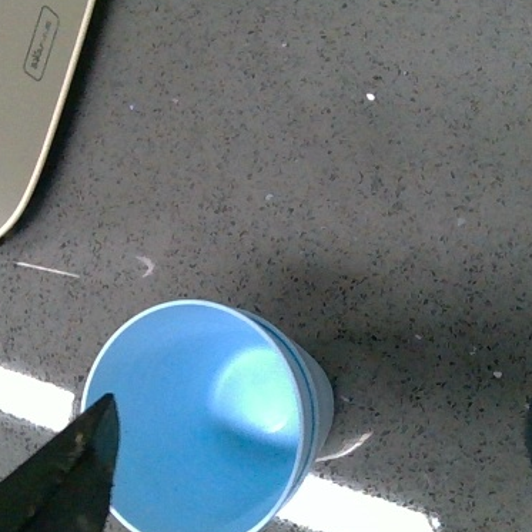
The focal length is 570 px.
The blue cup is at a depth of twenty-seven centimetres.
From the hand's current position, the blue cup is to the left.
